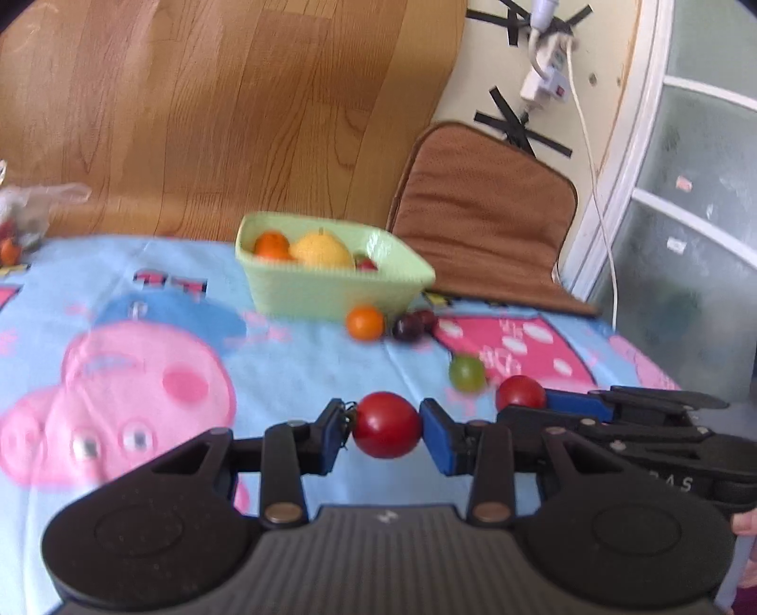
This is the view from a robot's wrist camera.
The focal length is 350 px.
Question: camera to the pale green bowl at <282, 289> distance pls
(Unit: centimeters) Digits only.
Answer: 25.4

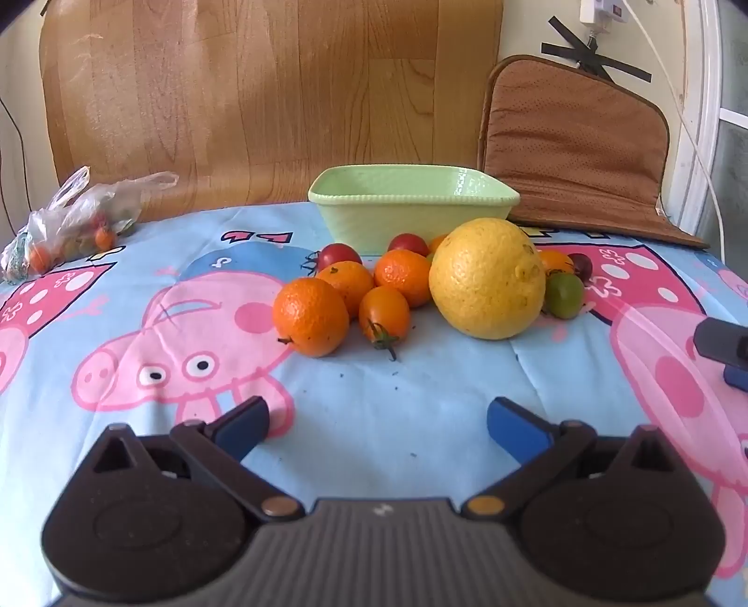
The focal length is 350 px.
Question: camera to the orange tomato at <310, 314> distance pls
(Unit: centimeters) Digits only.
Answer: 16.0

